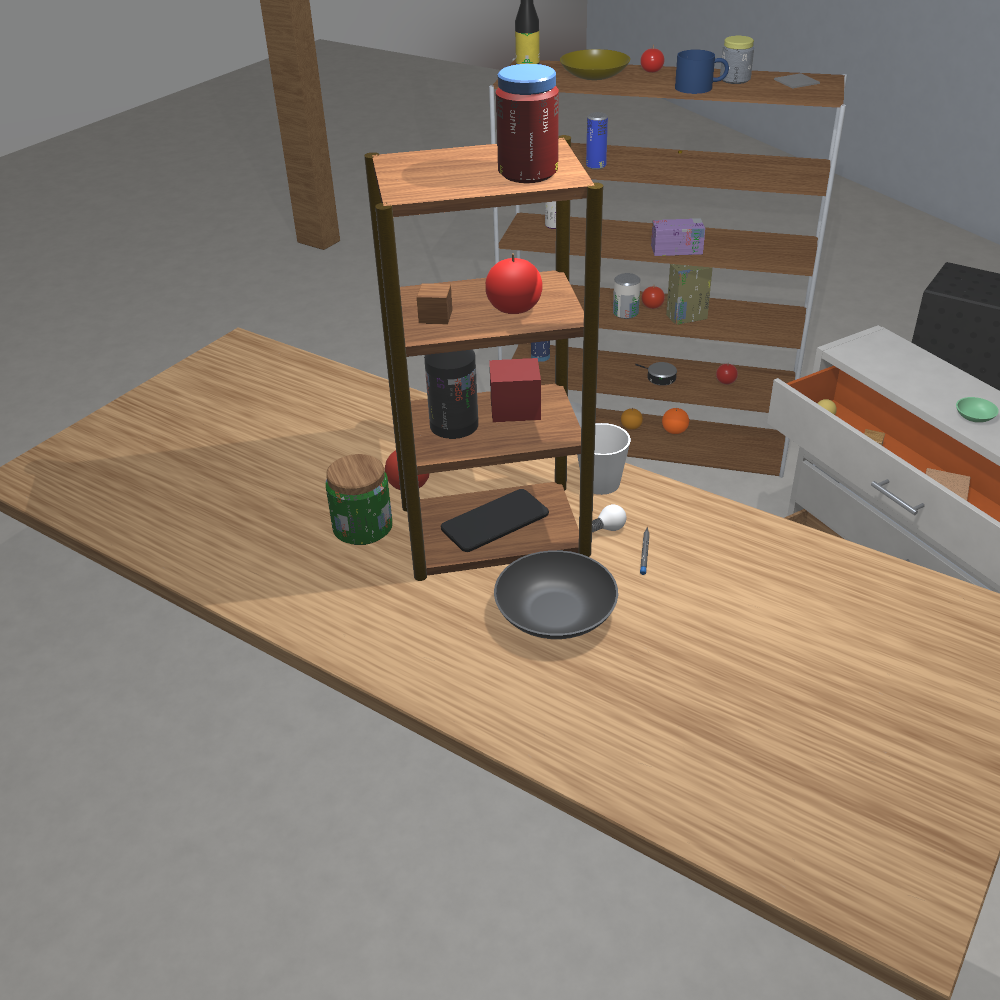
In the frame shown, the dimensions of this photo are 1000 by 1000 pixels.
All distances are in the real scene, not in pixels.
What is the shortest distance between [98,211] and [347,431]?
3.697m

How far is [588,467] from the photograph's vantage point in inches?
55.26

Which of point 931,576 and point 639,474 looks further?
point 639,474

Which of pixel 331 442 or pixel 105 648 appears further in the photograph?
pixel 105 648

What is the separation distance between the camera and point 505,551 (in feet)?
4.907

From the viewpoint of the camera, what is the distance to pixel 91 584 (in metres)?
2.871

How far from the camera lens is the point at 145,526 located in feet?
5.197

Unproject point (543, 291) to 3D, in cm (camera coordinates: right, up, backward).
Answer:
(5.5, 26.5, -135.9)

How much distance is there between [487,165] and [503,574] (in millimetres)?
523

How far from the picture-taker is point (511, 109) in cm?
113.7

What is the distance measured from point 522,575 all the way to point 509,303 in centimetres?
37.8

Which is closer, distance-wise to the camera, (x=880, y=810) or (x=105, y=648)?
(x=880, y=810)

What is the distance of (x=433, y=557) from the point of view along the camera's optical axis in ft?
4.888

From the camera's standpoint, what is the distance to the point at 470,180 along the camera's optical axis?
3.934 feet

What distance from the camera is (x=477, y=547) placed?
1.499m

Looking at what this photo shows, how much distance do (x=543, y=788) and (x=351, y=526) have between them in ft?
1.620

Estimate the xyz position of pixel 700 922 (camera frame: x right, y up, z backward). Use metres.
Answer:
(0.386, -0.813, -2.054)
